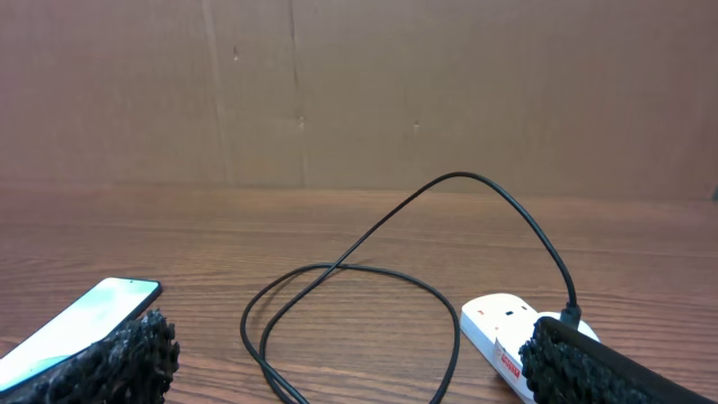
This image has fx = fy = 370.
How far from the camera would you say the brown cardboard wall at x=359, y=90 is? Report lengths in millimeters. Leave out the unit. 575
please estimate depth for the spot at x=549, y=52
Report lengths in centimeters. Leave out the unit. 51.7
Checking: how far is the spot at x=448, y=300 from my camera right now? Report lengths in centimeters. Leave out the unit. 37.7
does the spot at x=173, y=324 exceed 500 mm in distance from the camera No.
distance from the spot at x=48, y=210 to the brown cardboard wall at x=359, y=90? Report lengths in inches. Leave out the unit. 21.6
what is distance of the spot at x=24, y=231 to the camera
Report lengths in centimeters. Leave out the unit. 53.0
